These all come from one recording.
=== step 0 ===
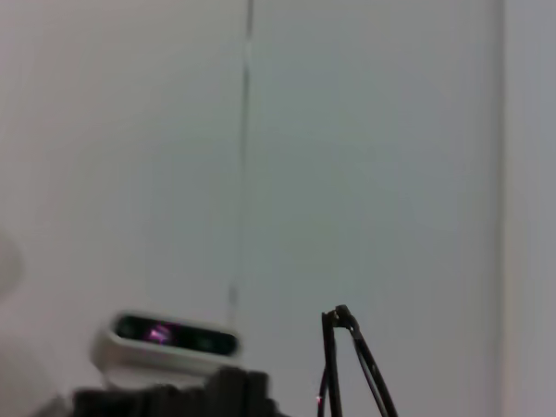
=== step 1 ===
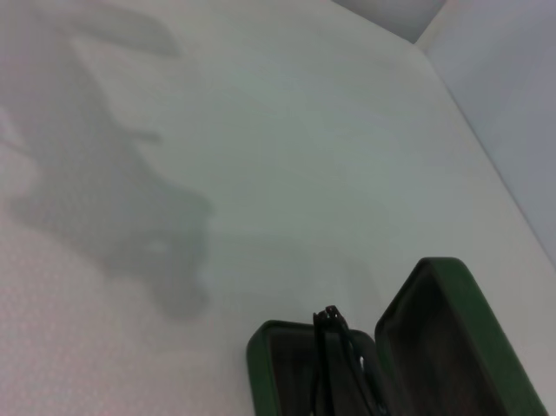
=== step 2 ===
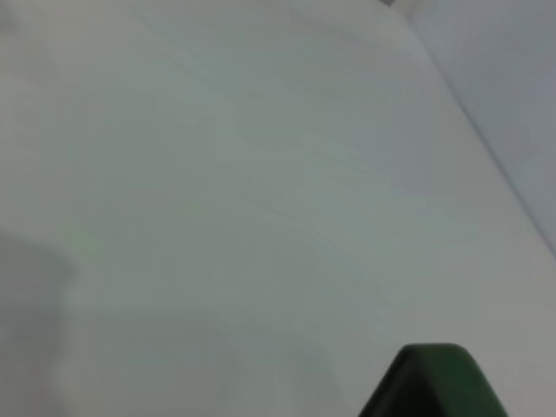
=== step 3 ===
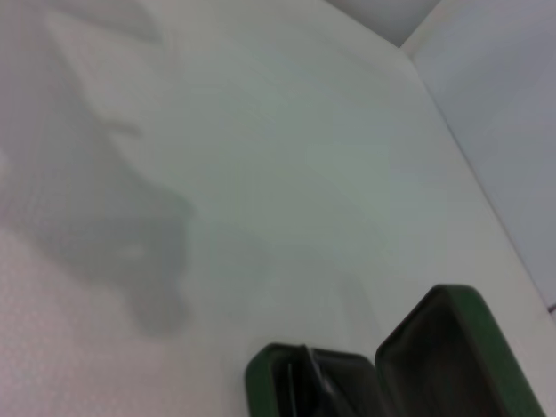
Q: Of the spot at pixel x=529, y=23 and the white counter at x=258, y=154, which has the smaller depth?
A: white counter at x=258, y=154
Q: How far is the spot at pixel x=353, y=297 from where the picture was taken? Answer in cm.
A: 29.8
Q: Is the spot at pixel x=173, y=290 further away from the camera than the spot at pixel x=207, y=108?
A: No
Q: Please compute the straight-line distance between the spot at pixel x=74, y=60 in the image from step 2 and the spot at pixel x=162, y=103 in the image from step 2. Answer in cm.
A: 4.3
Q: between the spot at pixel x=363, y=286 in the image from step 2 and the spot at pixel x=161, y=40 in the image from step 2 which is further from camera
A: spot at pixel x=161, y=40 in the image from step 2
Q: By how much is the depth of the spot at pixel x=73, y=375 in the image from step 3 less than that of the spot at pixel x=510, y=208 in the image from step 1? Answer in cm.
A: 29.3
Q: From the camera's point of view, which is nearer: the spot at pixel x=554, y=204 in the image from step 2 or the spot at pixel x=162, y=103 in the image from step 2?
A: spot at pixel x=162, y=103 in the image from step 2
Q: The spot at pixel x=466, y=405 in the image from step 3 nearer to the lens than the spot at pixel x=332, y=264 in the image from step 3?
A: Yes
